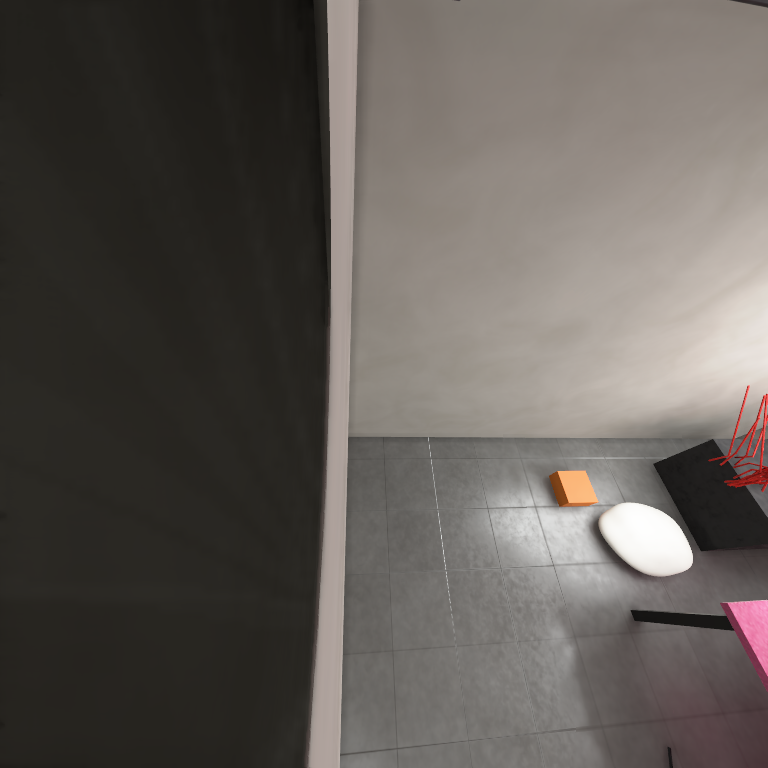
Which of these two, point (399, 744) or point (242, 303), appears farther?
point (399, 744)

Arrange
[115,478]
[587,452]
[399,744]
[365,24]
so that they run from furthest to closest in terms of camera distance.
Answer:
1. [587,452]
2. [399,744]
3. [365,24]
4. [115,478]

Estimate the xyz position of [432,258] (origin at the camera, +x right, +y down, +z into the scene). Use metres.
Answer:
(0.195, -0.504, 1.225)

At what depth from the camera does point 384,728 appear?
5.460 ft

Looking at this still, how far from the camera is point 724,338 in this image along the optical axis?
172.1 centimetres

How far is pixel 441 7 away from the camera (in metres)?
0.69

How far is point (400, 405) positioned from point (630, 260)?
145.8cm

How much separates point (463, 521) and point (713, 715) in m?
1.75

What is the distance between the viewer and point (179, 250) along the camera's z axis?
179 mm

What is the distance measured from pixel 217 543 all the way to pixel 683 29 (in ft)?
4.58

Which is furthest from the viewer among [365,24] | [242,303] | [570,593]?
[570,593]

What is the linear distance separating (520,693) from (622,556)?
3.796 ft

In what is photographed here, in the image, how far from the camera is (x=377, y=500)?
2.33 m

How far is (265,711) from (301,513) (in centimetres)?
32.0

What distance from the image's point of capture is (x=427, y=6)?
0.69 metres

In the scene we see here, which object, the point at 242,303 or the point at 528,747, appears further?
the point at 528,747

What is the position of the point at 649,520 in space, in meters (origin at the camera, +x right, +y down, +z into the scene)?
(1.994, 1.025, 2.291)

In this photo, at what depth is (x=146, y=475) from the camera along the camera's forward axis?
15.5 cm

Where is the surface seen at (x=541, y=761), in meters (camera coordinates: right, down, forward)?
(0.856, 2.051, 1.658)

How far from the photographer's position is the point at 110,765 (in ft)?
0.45

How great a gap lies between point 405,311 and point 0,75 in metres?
1.41

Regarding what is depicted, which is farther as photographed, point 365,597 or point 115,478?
point 365,597

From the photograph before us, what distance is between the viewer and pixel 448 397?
213.1 centimetres
